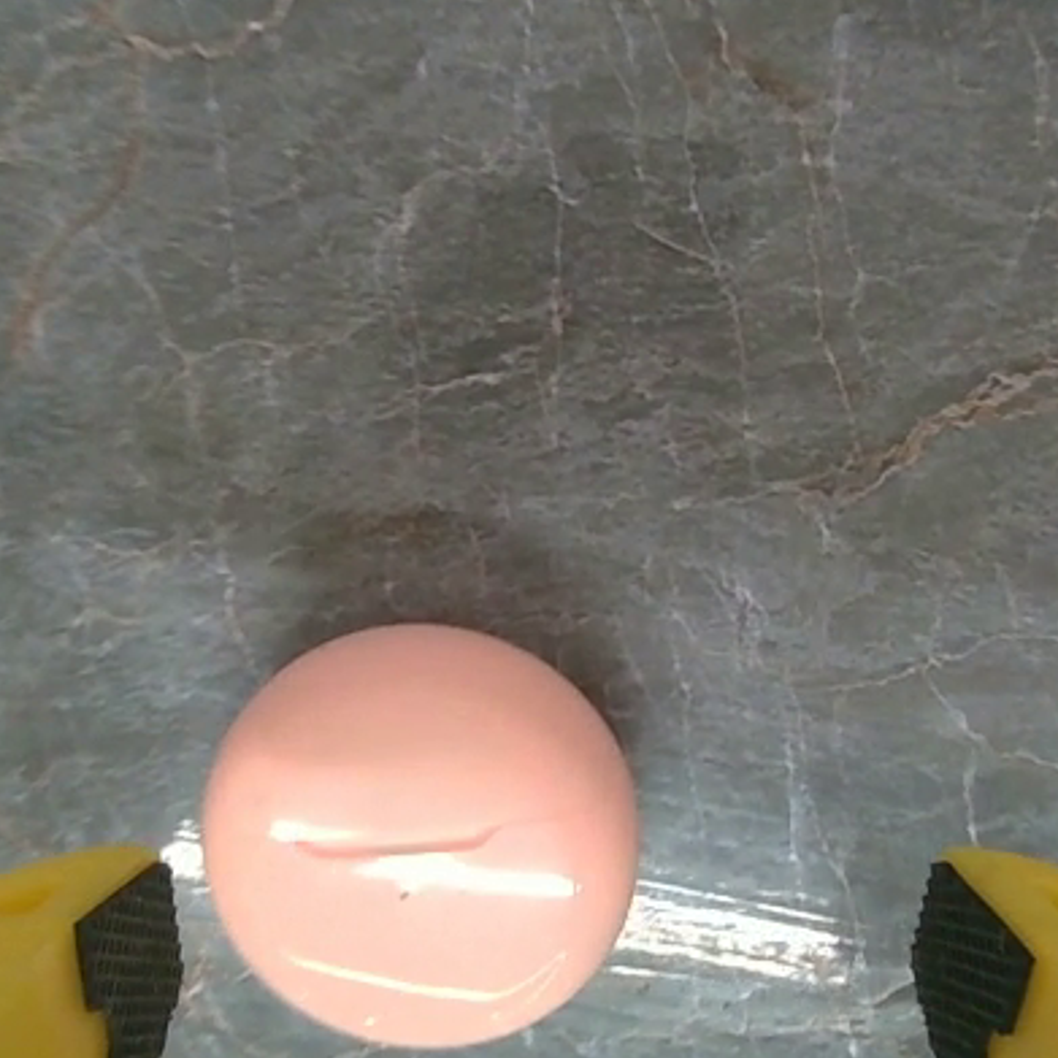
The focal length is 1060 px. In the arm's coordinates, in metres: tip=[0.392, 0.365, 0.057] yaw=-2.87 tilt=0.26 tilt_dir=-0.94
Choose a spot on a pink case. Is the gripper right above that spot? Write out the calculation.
Pink case: pixel (418, 832)
Going straight down, the gripper lands at: (560, 801)
Gap right in the image ≈ -0.014 m
Gap up in the image ≈ -0.003 m
Image right, in the arm's axes = (cos(yaw), sin(yaw)) = (cos(-2.87), sin(-2.87)) = (-0.963, -0.268)
Image up, in the arm's axes = (-sin(yaw), cos(yaw)) = (0.268, -0.963)
Move = gap right * image right + gap up * image up = -0.014 * (-0.963, -0.268) + (-0.003) * (0.268, -0.963) = (0.013, 0.007) m
Target = tip + move = (0.392, 0.365) + (0.013, 0.007) = (0.405, 0.372) m
Length of the move = sqrt(0.013^2 + 0.007^2) = 0.015 m
Lined up (within 0.02 m)? 0.015 < 0.02, so yes
